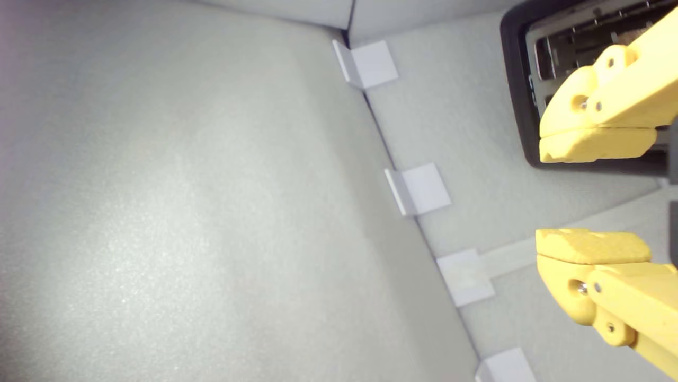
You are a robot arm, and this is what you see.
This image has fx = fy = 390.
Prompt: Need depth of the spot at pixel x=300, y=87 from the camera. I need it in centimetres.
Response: 51.9 centimetres

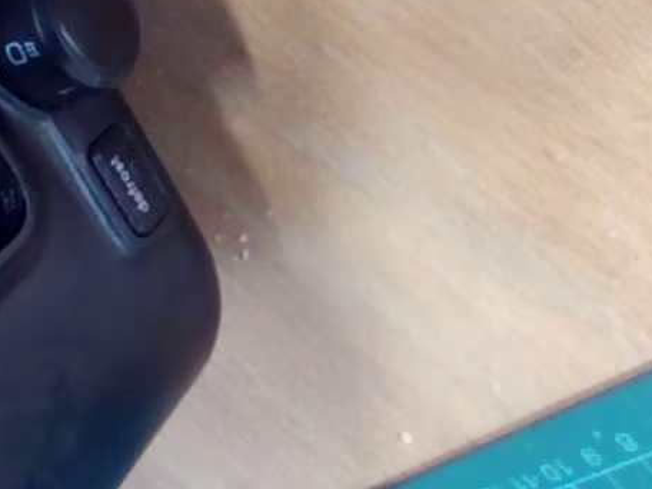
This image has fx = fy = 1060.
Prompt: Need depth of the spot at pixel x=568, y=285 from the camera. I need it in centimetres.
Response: 32.5 centimetres

